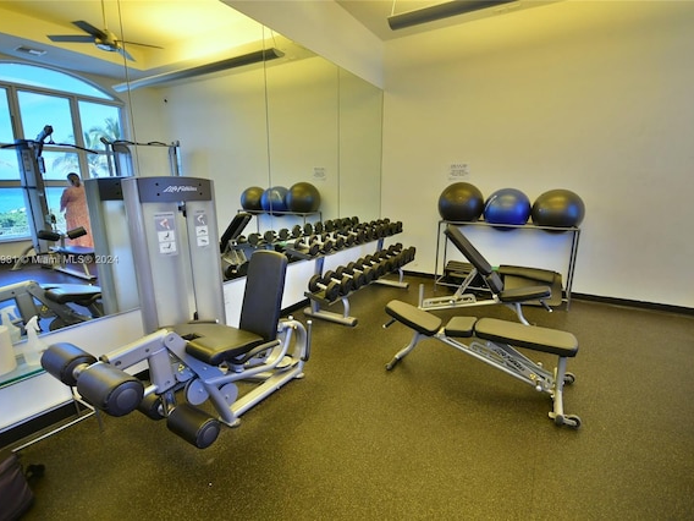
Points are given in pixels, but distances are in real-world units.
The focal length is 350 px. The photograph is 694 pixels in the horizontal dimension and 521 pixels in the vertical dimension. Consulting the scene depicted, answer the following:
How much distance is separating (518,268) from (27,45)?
12.6 feet

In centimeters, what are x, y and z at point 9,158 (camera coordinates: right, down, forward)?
(-154, -47, 164)

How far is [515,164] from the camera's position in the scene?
3.81 m

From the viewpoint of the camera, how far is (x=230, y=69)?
2861 mm

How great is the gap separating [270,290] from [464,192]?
270 cm

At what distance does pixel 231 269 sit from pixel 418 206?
2544 mm

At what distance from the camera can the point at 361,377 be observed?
2233 mm

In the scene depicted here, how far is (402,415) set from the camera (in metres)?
1.86

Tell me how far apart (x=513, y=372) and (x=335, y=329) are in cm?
141

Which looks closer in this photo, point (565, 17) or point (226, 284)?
point (226, 284)

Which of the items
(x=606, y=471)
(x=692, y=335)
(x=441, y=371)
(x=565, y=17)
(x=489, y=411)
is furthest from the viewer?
(x=565, y=17)

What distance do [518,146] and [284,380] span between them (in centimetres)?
340

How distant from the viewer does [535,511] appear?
1311mm

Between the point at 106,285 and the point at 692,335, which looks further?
the point at 692,335

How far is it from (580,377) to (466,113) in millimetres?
2989

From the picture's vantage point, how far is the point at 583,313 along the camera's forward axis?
3.33 meters

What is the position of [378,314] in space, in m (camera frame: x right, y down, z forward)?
(0.29, 0.51, 3.30)

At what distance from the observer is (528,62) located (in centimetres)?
358

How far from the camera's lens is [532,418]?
1.83 metres

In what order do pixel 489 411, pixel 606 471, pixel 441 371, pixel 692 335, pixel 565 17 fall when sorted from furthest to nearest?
pixel 565 17
pixel 692 335
pixel 441 371
pixel 489 411
pixel 606 471

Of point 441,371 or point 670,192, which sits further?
point 670,192

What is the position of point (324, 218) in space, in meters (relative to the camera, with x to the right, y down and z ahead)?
(-0.27, -0.50, 4.21)

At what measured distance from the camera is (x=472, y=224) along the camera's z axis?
3.87 metres
